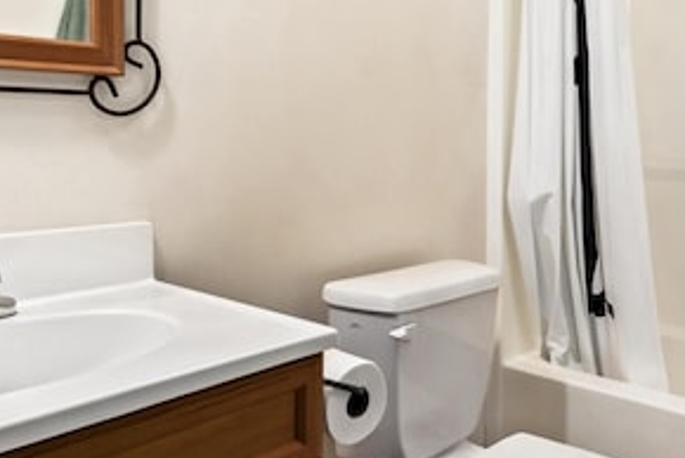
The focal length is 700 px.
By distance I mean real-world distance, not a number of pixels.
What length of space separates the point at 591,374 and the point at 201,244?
1.11 m

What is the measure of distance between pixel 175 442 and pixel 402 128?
1.08 metres

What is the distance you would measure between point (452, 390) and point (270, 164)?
2.01 feet

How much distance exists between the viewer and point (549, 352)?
1935 mm

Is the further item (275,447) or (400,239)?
(400,239)

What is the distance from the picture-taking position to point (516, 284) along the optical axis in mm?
2052

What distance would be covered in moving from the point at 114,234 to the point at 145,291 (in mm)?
109

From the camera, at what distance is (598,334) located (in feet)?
6.05

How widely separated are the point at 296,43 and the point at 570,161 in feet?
2.62

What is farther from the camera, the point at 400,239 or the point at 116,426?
the point at 400,239

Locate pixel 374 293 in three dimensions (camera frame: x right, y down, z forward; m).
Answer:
(0.07, 0.12, 1.40)

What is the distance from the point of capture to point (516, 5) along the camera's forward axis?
6.44ft

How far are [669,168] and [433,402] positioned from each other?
126 cm

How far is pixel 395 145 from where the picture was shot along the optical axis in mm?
1716

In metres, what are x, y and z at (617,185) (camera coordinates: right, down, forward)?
(0.71, -0.11, 1.74)

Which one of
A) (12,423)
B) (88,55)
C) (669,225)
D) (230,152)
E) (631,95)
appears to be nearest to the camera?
(12,423)

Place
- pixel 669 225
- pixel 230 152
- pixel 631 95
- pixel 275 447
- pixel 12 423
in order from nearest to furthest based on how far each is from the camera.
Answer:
pixel 12 423 → pixel 275 447 → pixel 230 152 → pixel 631 95 → pixel 669 225

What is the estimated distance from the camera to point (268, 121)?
1444 millimetres

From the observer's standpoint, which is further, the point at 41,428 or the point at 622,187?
the point at 622,187

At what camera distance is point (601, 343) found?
6.05 feet

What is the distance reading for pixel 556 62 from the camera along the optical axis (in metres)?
1.79

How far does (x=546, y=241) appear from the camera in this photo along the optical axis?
6.13 feet

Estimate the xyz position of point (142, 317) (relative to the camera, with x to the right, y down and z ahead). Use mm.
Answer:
(-284, 124, 1077)
